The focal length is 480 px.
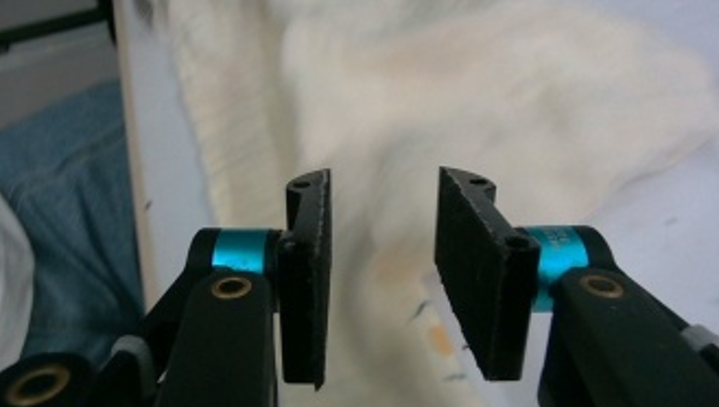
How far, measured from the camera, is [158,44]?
0.269 meters

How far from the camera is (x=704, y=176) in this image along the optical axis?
19.7 cm

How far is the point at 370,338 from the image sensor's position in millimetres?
172

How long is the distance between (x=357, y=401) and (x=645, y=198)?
137mm

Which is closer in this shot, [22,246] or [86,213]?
[22,246]

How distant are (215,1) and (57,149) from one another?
162mm

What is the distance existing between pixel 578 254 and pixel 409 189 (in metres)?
0.126

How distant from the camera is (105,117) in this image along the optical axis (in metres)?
0.341

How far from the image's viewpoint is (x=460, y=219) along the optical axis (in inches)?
3.72

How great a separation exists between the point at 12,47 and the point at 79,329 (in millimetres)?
1375

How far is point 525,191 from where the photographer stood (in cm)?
19.9

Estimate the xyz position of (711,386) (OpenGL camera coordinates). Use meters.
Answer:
(0.037, -0.019, -0.053)

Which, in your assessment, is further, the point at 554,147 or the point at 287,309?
the point at 554,147

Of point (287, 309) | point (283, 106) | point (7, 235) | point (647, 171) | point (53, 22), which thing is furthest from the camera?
point (53, 22)

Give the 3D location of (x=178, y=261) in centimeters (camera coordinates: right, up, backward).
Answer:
(-7.6, -2.4, -19.5)

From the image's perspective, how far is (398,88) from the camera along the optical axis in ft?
0.768

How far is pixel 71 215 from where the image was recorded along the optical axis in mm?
314

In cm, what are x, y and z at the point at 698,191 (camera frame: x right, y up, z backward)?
(13.4, 0.5, -19.3)

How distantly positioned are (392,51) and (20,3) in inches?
62.53

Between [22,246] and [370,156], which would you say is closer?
[370,156]

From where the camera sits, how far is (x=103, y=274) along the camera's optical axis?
1.020 feet

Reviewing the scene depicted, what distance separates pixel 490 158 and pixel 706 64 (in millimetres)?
117

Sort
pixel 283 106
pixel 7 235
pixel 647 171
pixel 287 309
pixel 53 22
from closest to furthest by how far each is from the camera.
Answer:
pixel 287 309
pixel 647 171
pixel 283 106
pixel 7 235
pixel 53 22
